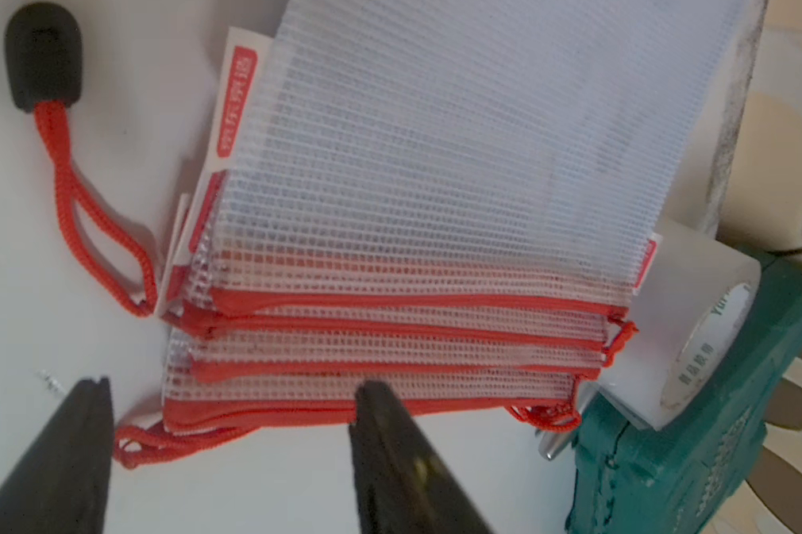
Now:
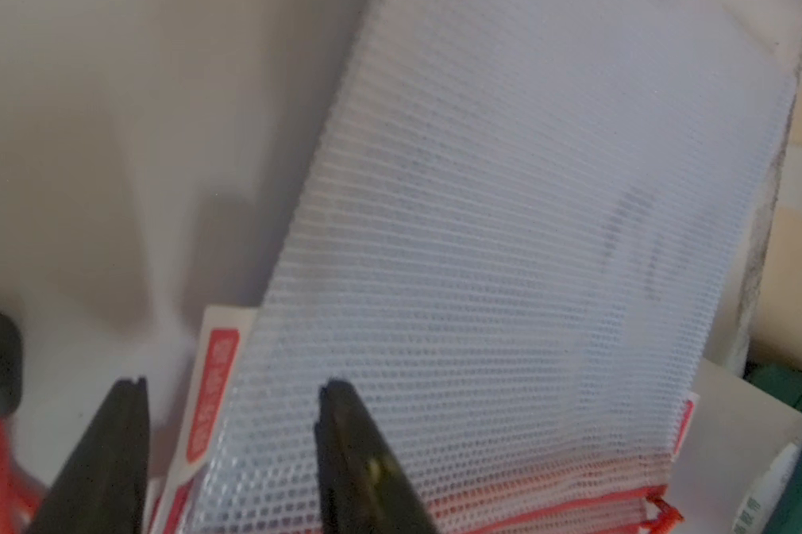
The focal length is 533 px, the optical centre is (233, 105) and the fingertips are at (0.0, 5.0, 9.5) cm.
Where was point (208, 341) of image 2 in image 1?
[231, 56]
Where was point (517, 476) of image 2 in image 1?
[491, 263]
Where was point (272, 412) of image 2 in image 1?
[283, 138]
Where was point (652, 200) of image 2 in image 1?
[626, 39]
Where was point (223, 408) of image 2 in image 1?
[244, 119]
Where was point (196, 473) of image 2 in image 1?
[225, 168]
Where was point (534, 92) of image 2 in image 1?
out of view
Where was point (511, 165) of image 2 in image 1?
out of view
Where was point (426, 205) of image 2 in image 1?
out of view
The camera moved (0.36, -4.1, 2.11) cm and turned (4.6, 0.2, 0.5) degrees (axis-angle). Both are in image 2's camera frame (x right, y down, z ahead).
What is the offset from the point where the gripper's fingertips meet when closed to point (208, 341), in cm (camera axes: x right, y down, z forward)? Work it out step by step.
In image 1: (231, 56)
Lens distortion: small
With the camera's turn undone = (231, 56) rotated by (-4.6, -0.2, -0.5) degrees = (229, 99)
Parallax in y = 99 − 341 = -242 px
Pixels from centre = 99 − 105 = -6 px
Depth = (focal length × move down − pixels from centre × move ahead) / parallax = (533 × (-4.1) − (-6) × 2.11) / (-242) = (-2185.3 − (-12.66)) / (-242) = -2172.64 / (-242) = 9.0 cm
Right of the camera ≈ -0.4 cm
Down from the camera ≈ 3.7 cm
From the fingertips = (right, down, depth) − fingertips = (-0.4, 3.7, 9.0) − (0.0, 5.0, 9.5) = (-0.4, -1.3, -0.5) cm
Would the fingertips close on that exact spot? maybe
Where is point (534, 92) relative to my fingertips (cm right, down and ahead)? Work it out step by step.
In image 1: out of view, so can't triangulate
Depth by eye ≈ 13.9 cm
Right of the camera = (x − centre x) × depth / focal length = (534 − 233) × 13.9 / 533 = 7.8 cm
Down from the camera = (y − centre y) × depth / focal length = (92 − 105) × 13.9 / 533 = -0.3 cm
From the fingertips = (right, down, depth) − fingertips = (7.8, -0.3, 13.9) − (0.0, 5.0, 9.5) = (7.8, -5.3, 4.4) cm
Would the fingertips close on that exact spot? no
